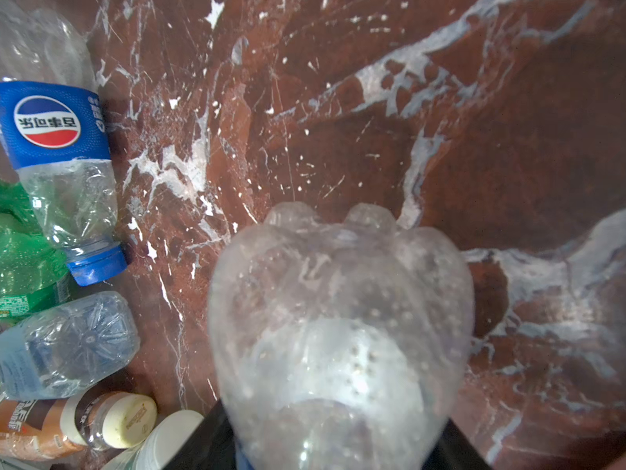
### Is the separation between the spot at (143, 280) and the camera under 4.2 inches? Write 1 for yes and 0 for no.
0

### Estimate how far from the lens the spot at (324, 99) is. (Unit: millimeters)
114 millimeters

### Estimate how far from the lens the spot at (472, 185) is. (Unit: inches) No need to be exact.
4 inches

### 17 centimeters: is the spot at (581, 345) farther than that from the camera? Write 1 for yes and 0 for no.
0

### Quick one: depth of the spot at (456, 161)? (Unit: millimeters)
95 millimeters

